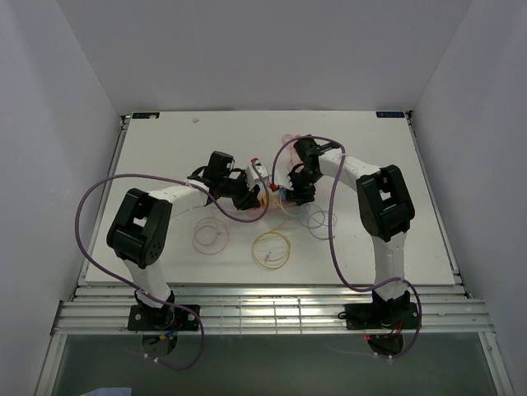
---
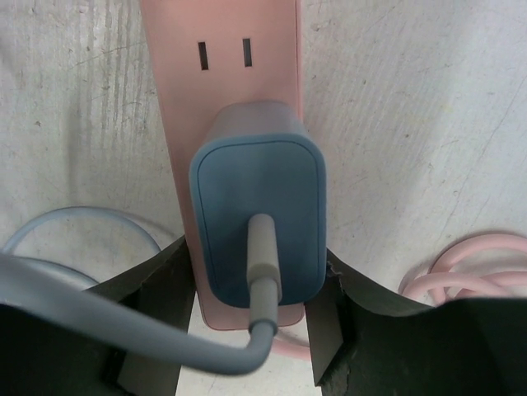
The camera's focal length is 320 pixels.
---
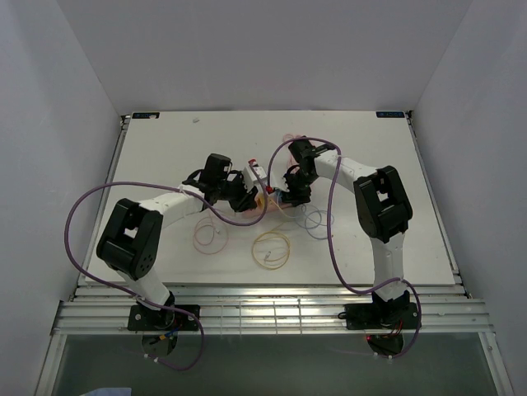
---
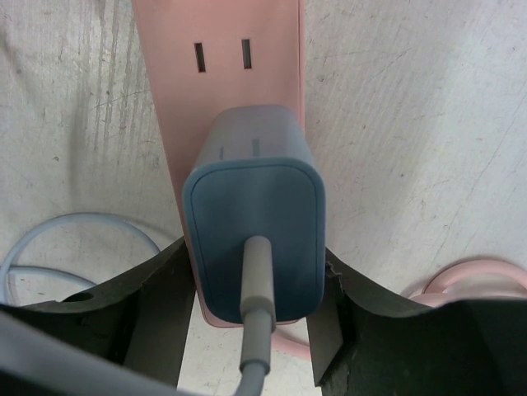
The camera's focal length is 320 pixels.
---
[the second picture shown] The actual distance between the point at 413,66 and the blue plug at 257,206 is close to 9.5 centimeters.
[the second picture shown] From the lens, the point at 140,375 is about 7.9 centimeters away.
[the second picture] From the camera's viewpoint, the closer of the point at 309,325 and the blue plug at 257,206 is the blue plug at 257,206.
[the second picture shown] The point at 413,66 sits 12.7 centimeters from the camera.
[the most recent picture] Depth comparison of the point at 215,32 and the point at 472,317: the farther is the point at 215,32.
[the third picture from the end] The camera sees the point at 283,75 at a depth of 9.7 centimeters.
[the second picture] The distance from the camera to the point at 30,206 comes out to 13.6 centimeters.
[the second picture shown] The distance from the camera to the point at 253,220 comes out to 7.9 centimeters.
